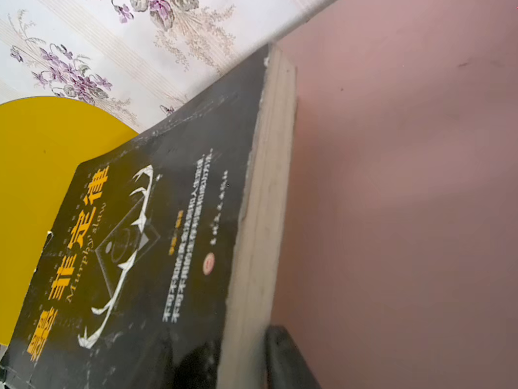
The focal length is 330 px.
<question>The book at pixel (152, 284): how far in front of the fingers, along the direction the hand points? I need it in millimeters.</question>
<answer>Roughly 22mm.</answer>
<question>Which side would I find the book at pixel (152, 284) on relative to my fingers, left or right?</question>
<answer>Left.</answer>
